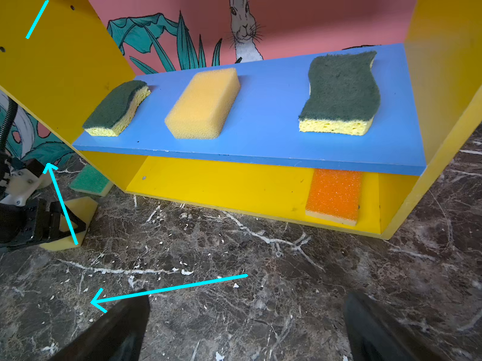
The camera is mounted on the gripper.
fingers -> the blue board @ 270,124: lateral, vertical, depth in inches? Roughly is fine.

Seen from the gripper's frame, the fingertips reach the blue board @ 270,124 by moving 1 inch to the right, 2 inches up and 7 inches forward.

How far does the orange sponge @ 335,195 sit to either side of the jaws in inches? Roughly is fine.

For the fingers to line up with the orange sponge @ 335,195, the hand should shift 5 inches to the right.

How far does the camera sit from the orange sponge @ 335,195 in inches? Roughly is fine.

The orange sponge @ 335,195 sits 12 inches from the camera.

